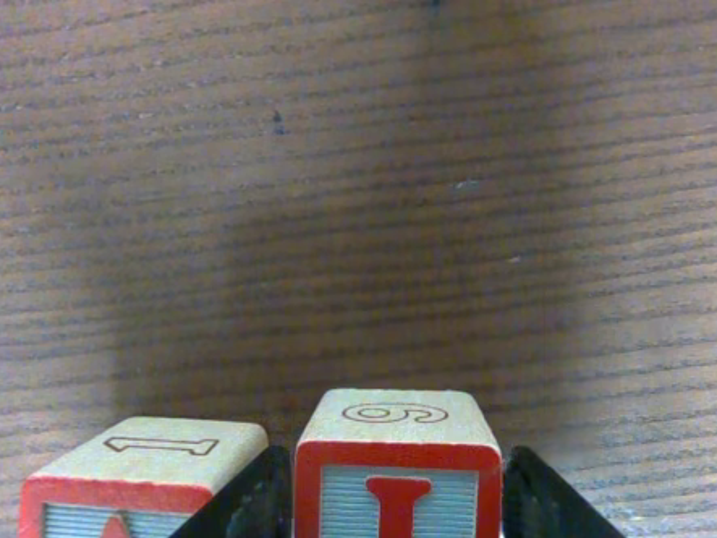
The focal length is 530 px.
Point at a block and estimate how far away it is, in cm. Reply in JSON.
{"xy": [397, 454], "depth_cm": 7.5}
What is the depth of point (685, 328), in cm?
10.4
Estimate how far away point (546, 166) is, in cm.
10.2
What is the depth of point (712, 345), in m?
0.105
